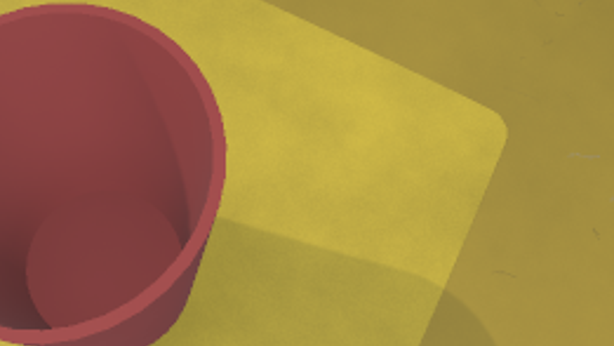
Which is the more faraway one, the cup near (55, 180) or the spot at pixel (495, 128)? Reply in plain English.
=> In this photo, of the cup near (55, 180) and the spot at pixel (495, 128), the more distant one is the spot at pixel (495, 128).
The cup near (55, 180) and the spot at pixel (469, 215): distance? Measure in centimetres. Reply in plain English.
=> The cup near (55, 180) and the spot at pixel (469, 215) are 14.3 centimetres apart.
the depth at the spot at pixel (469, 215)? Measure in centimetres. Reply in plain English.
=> Looking through the camera, the spot at pixel (469, 215) is about 26.8 centimetres away.
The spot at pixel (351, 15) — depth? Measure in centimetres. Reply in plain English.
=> In this image, the depth of the spot at pixel (351, 15) is roughly 29.8 centimetres.
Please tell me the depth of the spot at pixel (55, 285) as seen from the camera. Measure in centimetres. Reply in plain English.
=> From where the picture was taken, the spot at pixel (55, 285) is about 24.1 centimetres away.
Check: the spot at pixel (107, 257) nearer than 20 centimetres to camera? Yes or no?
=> no
